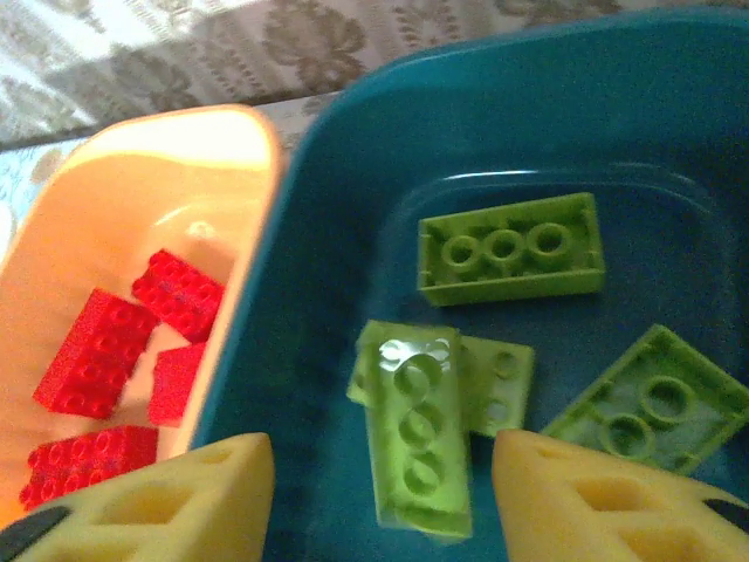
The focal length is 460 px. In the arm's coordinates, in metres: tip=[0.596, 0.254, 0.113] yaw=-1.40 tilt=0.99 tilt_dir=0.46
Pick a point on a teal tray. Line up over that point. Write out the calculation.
Teal tray: at (339, 271)
Where the gripper would land: (460, 477)
Error right in the picture ≈ -0.043 m
Error up in the picture ≈ 0.082 m
Picture right, in the arm's axes = (cos(yaw), sin(yaw)) = (cos(-1.40), sin(-1.40)) = (0.170, -0.985)
Picture up, in the arm's axes = (-sin(yaw), cos(yaw)) = (0.985, 0.170)
Move = error right × picture right + error up × picture up = -0.043 × (0.170, -0.985) + 0.082 × (0.985, 0.170) = (0.073, 0.056) m
Target = tip + move = (0.596, 0.254) + (0.073, 0.056) = (0.669, 0.310) m
Distance to move = √(0.073² + 0.056²) = 0.092 m
Already lined up (within 0.02 m)? 0.092 ≥ 0.02, so no
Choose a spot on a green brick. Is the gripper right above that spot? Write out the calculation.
Green brick: at (418, 468)
Where the gripper would land: (460, 477)
Error right in the picture ≈ -0.014 m
Error up in the picture ≈ 0.003 m
Picture right, in the arm's axes = (cos(yaw), sin(yaw)) = (cos(-1.40), sin(-1.40)) = (0.170, -0.985)
Picture up, in the arm's axes = (-sin(yaw), cos(yaw)) = (0.985, 0.170)
Move = error right × picture right + error up × picture up = -0.014 × (0.170, -0.985) + 0.003 × (0.985, 0.170) = (0.001, 0.014) m
Target = tip + move = (0.596, 0.254) + (0.001, 0.014) = (0.597, 0.268) m
Distance to move = √(0.001² + 0.014²) = 0.014 m
Lined up (within 0.02 m)? 0.014 < 0.02, so yes
